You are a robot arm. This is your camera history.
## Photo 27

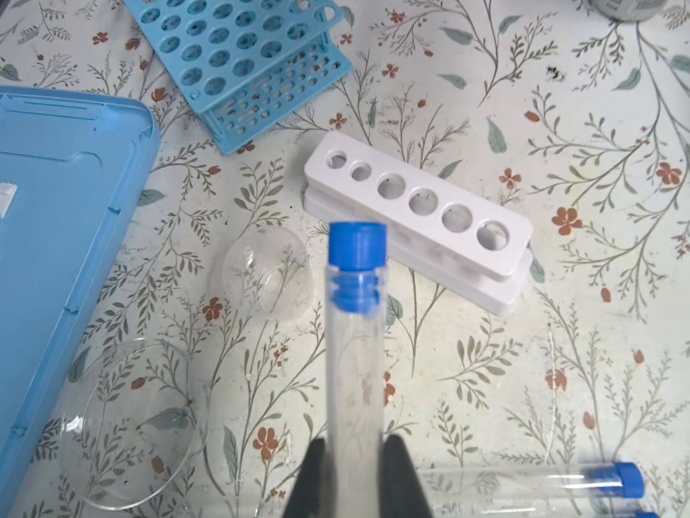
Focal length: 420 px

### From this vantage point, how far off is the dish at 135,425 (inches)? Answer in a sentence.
That's 11.0 in.

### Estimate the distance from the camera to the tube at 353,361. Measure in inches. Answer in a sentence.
Its depth is about 3.5 in.

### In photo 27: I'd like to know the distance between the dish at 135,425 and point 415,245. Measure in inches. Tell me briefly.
8.3 in or so.

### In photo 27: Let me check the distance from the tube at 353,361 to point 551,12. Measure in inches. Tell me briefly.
14.6 in

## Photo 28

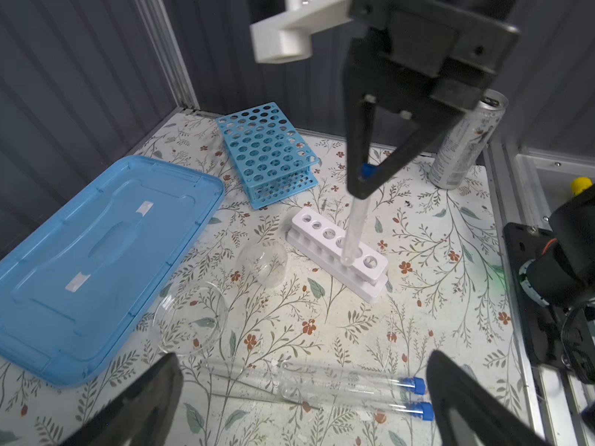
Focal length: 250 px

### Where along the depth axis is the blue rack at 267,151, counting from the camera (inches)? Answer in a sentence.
The camera is 17.8 in from the blue rack at 267,151.

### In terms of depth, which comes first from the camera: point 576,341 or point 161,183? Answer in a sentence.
Point 576,341 is closer to the camera.

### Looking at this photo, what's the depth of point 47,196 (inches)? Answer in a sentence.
It's roughly 17.7 in from the lens.

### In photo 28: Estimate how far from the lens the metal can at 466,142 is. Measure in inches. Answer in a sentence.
It's about 14.8 in away.

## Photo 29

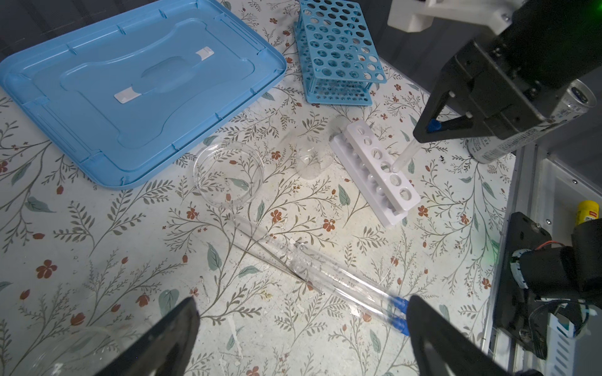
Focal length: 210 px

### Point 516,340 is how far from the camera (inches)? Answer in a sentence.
Point 516,340 sits about 11.3 in away.

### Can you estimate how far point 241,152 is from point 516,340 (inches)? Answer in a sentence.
It's about 17.9 in.

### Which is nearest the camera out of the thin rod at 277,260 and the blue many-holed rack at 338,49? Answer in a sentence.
The closer one is the thin rod.

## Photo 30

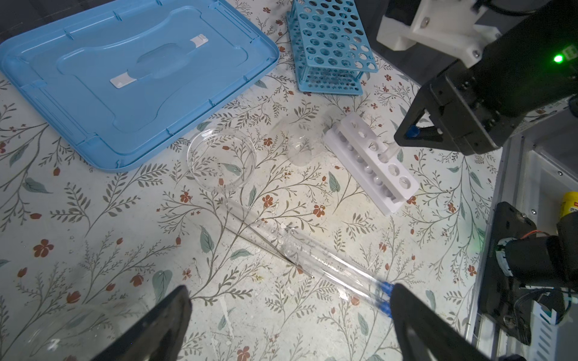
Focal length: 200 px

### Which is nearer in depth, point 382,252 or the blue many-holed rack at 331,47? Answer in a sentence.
I'd say point 382,252.

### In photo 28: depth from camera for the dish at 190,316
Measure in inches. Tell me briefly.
13.3 in, roughly.

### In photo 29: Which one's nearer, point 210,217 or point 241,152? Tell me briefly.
point 210,217

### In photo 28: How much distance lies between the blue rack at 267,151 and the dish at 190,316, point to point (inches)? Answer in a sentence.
It's about 11.0 in.

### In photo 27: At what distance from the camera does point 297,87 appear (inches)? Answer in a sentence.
It's 13.3 in away.

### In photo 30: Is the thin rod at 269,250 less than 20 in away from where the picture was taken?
yes

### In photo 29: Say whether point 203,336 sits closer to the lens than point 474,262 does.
yes

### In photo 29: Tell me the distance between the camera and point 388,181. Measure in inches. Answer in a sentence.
It's about 11.4 in away.

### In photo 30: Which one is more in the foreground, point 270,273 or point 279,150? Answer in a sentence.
I'd say point 270,273.

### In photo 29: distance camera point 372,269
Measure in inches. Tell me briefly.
About 11.4 in.

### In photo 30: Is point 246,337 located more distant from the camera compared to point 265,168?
no

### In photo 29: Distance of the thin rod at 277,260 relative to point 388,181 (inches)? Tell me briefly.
roughly 7.0 in

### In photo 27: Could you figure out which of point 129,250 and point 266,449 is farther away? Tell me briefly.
Looks like point 129,250.

